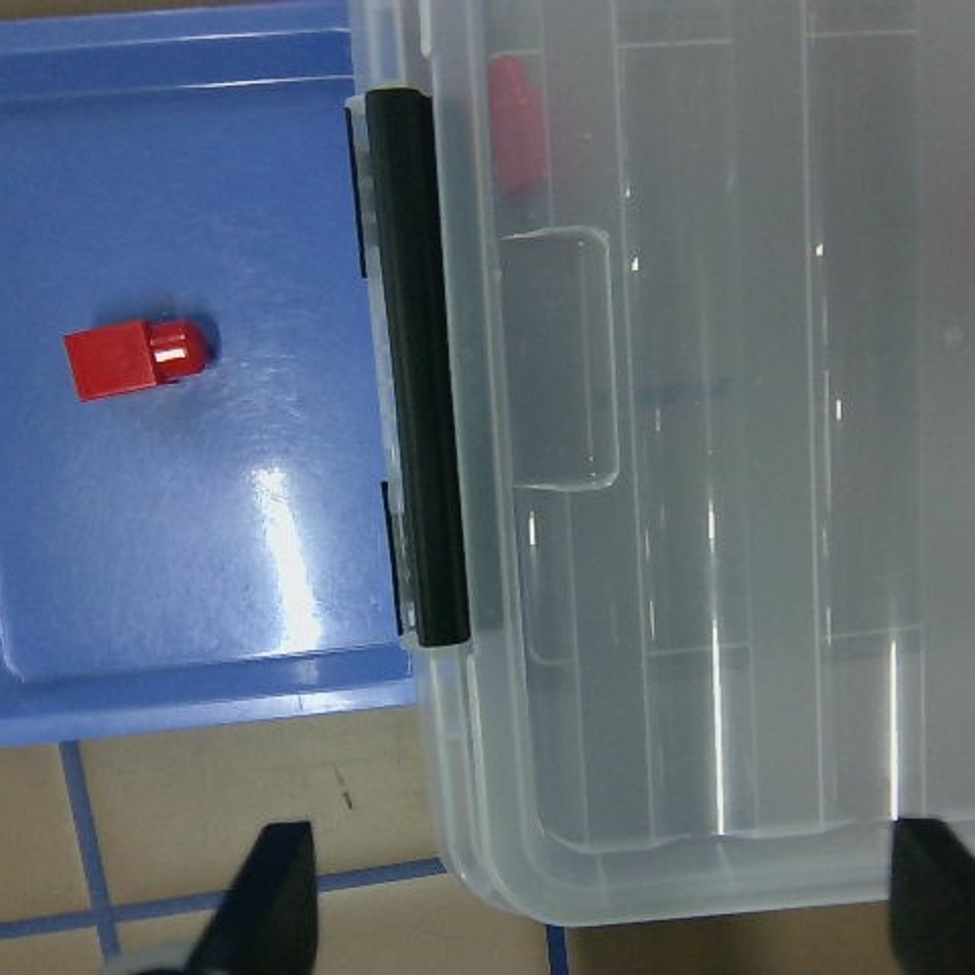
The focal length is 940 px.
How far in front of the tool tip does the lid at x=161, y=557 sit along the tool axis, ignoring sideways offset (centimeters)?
Approx. 31.4 cm.

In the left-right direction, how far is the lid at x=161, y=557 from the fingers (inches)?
7.9 in to the left to line up with the lid at x=161, y=557.

